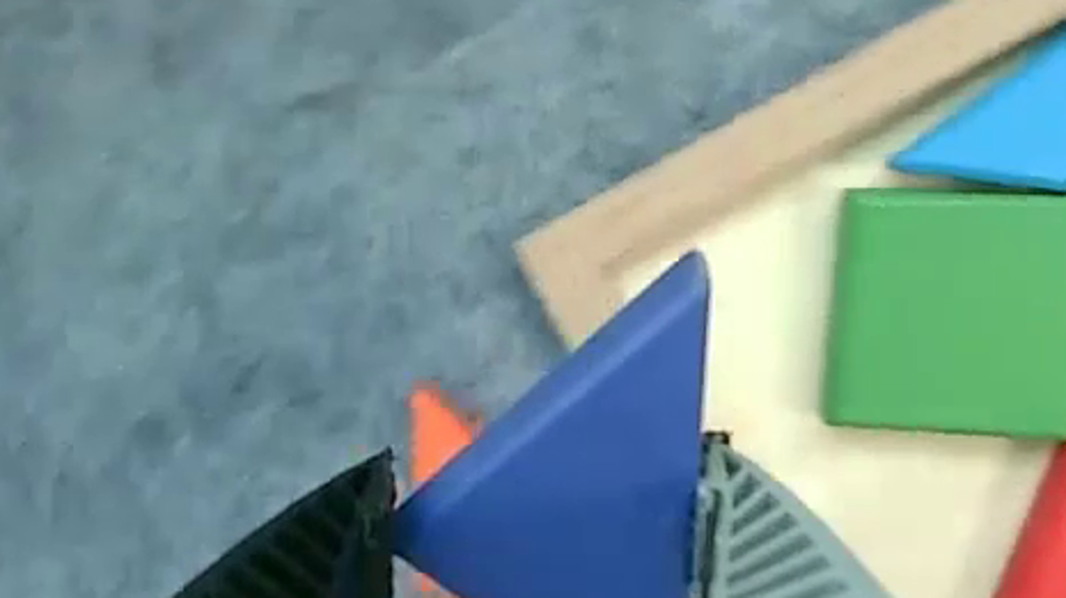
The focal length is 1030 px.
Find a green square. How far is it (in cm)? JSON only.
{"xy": [963, 289], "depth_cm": 15.1}
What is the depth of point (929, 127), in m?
0.153
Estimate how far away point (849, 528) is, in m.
0.167
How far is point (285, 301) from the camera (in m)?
0.177
